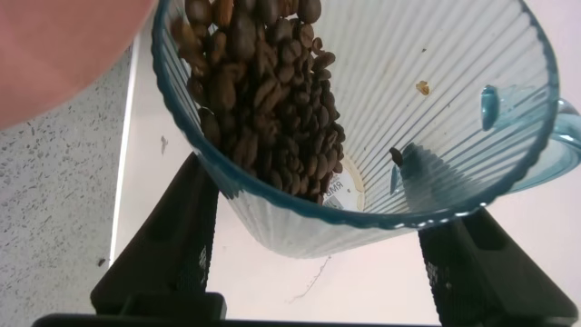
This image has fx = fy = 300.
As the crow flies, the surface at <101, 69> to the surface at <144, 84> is one hundred sixty-five millimetres.
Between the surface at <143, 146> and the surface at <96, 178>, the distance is fifty-one millimetres.
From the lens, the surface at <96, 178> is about two hundred seventy-seven millimetres away.
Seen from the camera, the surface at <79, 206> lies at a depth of two hundred sixty-nine millimetres.
